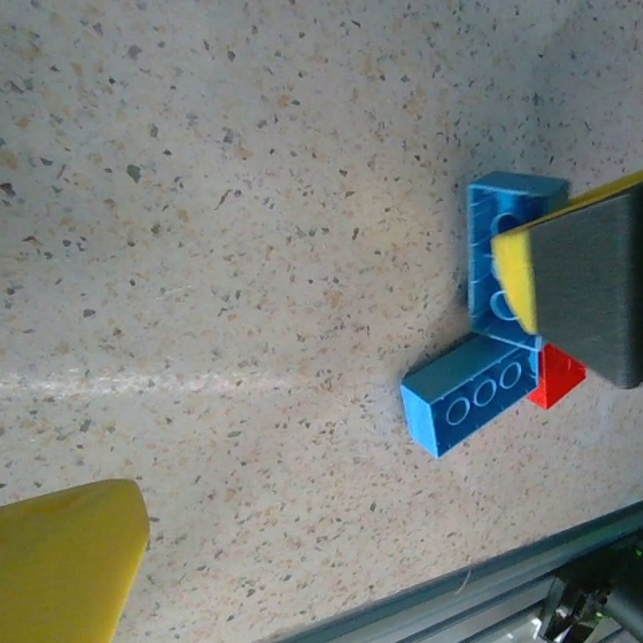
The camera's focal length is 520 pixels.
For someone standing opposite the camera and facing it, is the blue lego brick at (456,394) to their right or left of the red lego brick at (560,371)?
Right
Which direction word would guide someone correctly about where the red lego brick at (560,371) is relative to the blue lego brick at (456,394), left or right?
Right
